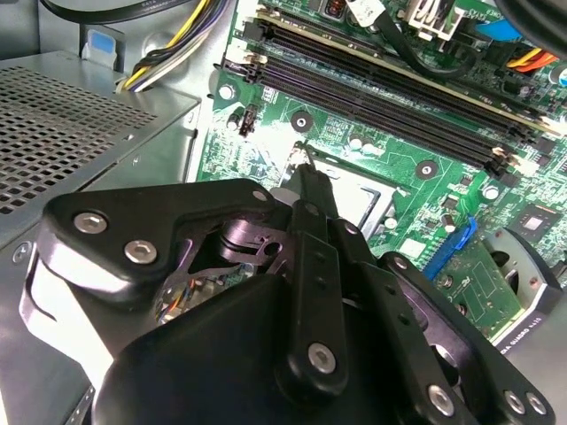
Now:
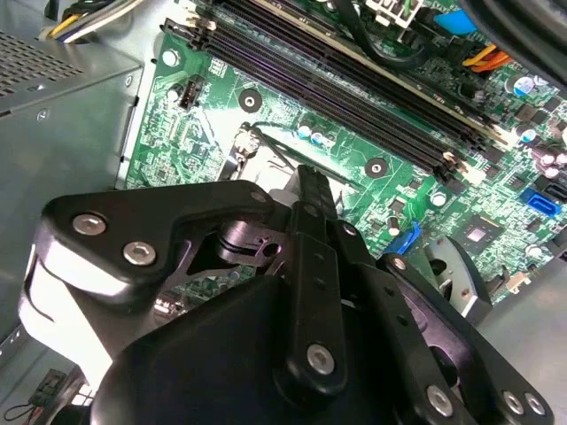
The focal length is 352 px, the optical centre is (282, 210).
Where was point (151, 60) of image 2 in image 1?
[208, 95]
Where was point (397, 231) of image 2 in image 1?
[453, 227]
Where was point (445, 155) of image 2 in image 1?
[494, 150]
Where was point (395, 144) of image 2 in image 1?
[443, 146]
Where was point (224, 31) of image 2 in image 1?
[274, 62]
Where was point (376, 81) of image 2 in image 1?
[421, 90]
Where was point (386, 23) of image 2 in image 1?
[429, 38]
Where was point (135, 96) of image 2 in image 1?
[195, 129]
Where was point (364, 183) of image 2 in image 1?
[416, 185]
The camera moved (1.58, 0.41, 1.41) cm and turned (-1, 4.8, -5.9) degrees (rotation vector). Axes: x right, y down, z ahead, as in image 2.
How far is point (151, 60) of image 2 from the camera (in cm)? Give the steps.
In image 1: (208, 95)
Lens distortion: small
With the camera's turn undone = (208, 95) rotated by (1, -4.8, 5.9) degrees = (189, 77)
Disparity in x = 189 - 151 = 38 px
Pixels from centre = 189 - 282 = -93 px
Depth = (focal length * move right - pixels from centre * move ahead) / disparity = (352 * 1.58 - (-93) * 1.41) / 38 = (556.16 - (-131.13)) / 38 = 687.29 / 38 = 18.1 cm
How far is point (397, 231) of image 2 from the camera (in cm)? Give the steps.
In image 1: (453, 227)
Lens distortion: small
With the camera's turn undone = (453, 227) rotated by (1, -4.8, 5.9) degrees = (416, 236)
Disparity in x = 416 - 397 = 19 px
Pixels from centre = 416 - 282 = 134 px
Depth = (focal length * move right - pixels from centre * move ahead) / disparity = (352 * 1.58 - 134 * 1.41) / 19 = (556.16 - 188.94) / 19 = 367.22 / 19 = 19.3 cm
